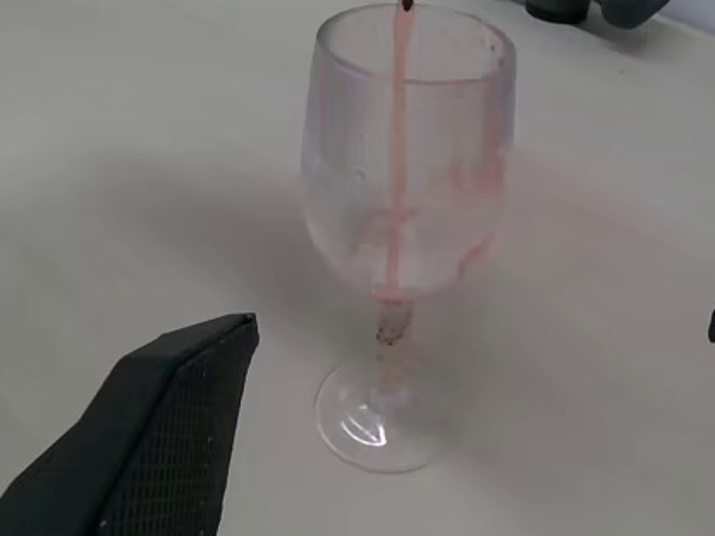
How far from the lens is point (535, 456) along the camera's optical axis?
286 millimetres

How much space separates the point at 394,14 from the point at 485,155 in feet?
0.178

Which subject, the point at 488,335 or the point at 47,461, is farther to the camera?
the point at 488,335

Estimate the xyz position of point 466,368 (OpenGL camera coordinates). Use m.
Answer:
(0.053, -0.049, -0.323)

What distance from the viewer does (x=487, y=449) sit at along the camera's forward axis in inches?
11.38

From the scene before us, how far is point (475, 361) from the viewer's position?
0.326m

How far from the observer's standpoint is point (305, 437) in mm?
293

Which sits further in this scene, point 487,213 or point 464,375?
point 464,375

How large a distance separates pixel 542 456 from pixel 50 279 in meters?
0.262

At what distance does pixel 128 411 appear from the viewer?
0.231 ft

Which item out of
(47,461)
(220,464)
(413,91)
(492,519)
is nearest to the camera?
(47,461)

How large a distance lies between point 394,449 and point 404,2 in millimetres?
178

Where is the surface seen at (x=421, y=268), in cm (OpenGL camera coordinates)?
(2.2, 0.0, -23.2)

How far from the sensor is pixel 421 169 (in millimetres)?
209

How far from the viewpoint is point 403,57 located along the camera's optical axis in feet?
0.716

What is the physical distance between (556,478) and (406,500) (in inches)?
2.54

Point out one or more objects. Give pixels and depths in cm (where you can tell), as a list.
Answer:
- drink (397, 115): 19.8 cm
- wine glass (401, 184)

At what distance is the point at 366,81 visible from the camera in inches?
7.61
